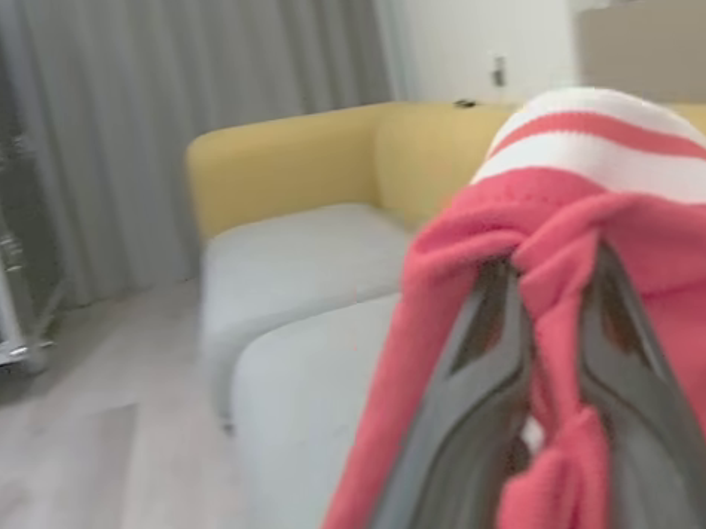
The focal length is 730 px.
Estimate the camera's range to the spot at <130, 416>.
217.3cm

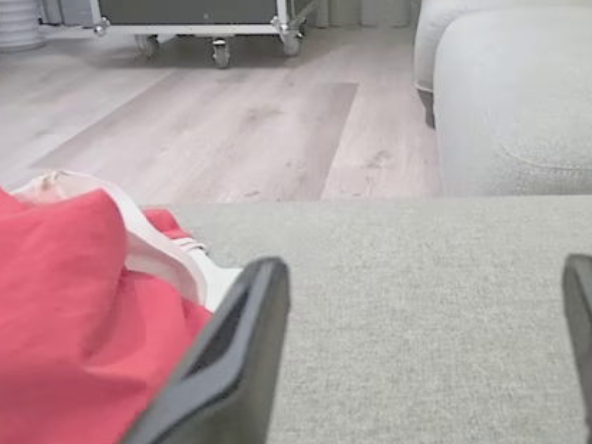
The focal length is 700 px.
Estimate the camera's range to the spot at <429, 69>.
189.0cm

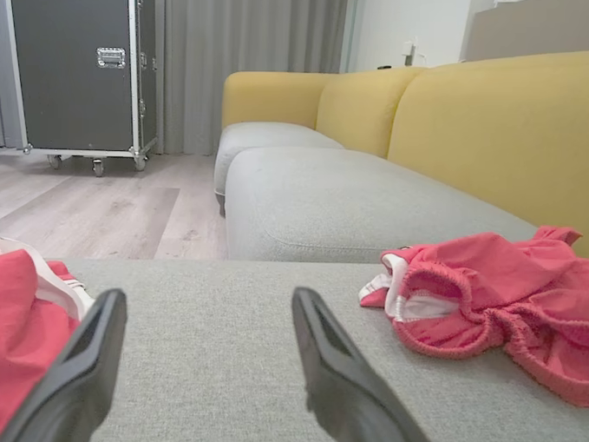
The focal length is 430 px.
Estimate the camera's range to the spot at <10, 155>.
297.9cm

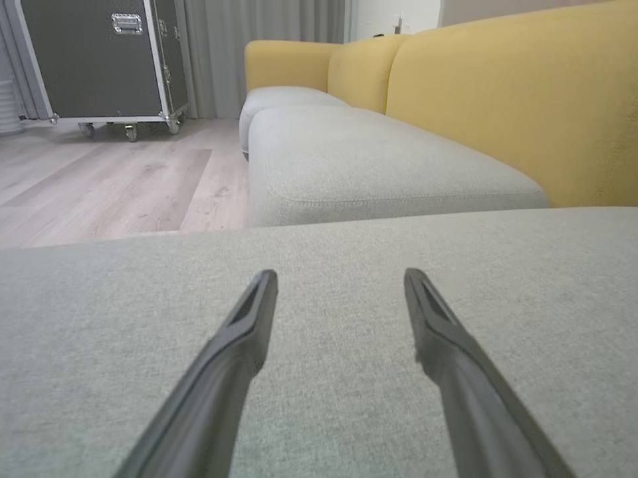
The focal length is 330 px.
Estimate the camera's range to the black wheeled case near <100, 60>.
205.4cm

